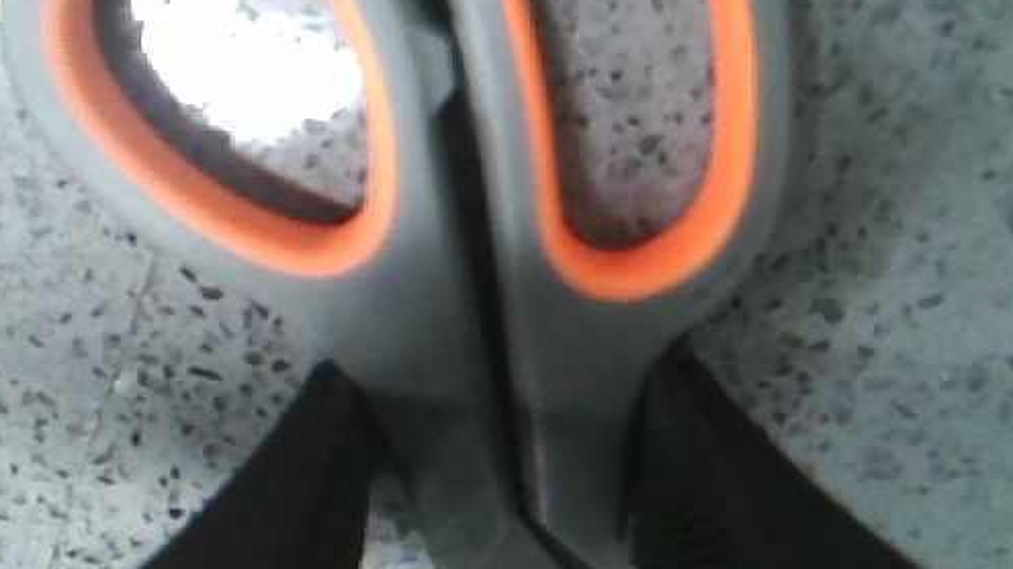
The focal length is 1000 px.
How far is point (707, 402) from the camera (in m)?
0.10
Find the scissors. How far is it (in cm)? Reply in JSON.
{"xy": [494, 346], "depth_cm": 11.3}
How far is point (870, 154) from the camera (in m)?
0.11
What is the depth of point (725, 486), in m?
0.08
